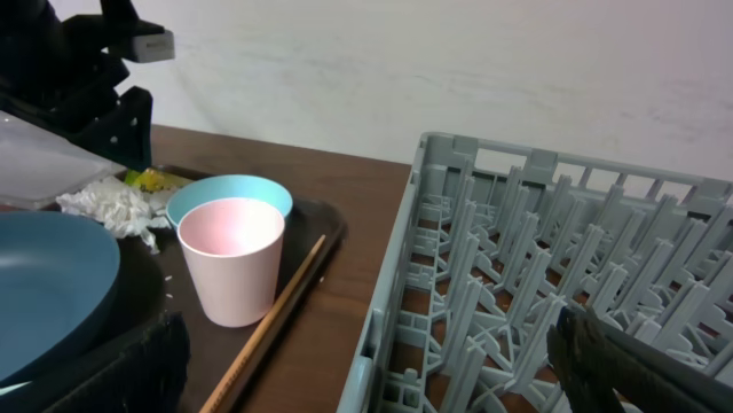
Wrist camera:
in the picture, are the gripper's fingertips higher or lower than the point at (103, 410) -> higher
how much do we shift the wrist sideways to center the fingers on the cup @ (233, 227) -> left: 4.2 inches
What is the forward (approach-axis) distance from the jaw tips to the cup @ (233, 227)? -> about 7.7 inches
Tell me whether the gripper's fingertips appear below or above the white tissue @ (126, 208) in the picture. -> below
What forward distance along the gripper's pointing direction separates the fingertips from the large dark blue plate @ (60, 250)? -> about 8.0 inches
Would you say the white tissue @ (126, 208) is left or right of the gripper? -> left
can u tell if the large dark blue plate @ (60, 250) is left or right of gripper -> left
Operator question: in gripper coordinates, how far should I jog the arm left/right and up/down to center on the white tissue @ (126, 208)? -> left: 9.4 inches / down: 3.4 inches
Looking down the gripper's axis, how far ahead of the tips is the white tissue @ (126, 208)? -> about 10.3 inches
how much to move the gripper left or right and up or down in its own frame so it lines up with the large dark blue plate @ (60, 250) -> left: 10.5 inches / down: 3.9 inches
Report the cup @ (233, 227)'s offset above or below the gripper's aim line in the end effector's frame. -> down: 2.8 inches
